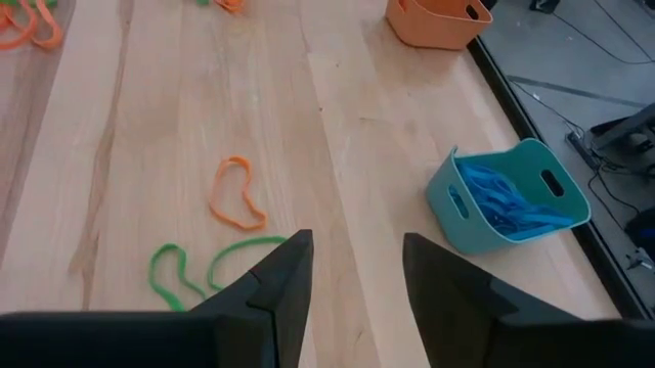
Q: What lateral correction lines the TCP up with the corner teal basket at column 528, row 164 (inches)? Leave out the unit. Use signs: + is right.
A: +8.5
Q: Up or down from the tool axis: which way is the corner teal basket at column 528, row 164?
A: down
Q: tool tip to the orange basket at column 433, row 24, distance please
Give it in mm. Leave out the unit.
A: 450
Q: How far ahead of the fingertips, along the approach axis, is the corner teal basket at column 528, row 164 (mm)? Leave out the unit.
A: 268
